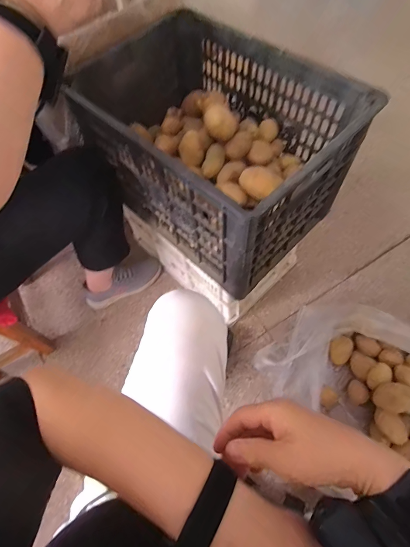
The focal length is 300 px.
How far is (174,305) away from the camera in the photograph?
46.0 cm

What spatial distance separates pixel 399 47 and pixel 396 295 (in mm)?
1413

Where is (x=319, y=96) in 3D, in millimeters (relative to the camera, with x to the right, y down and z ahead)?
(215, -333, 576)

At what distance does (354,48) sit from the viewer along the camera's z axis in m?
1.663

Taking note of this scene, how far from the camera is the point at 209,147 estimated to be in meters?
0.625

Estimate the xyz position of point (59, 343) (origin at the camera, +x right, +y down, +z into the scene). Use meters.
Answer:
(-0.451, 0.216, 0.927)

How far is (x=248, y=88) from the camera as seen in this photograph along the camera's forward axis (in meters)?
0.674

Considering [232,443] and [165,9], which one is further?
[165,9]

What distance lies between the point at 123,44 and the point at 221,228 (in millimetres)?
446

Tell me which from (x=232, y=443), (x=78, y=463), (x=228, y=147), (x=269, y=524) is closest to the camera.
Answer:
(x=269, y=524)

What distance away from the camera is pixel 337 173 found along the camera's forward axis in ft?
1.964

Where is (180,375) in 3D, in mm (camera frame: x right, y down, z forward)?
(-34, 143, 424)

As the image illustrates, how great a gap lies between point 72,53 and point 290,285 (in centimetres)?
78.9

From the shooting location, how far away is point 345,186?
112.1 centimetres

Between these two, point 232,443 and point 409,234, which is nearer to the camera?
point 232,443

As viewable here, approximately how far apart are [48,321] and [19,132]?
756mm

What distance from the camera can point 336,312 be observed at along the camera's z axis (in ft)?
2.943

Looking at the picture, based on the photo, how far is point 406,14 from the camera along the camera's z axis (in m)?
1.584

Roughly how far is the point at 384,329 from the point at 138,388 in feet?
2.334

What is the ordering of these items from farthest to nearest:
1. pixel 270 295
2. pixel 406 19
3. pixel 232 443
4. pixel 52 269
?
pixel 406 19, pixel 52 269, pixel 270 295, pixel 232 443

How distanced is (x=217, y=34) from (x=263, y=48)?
0.112 m

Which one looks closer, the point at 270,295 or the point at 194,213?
the point at 194,213

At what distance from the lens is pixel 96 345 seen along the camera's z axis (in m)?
0.912
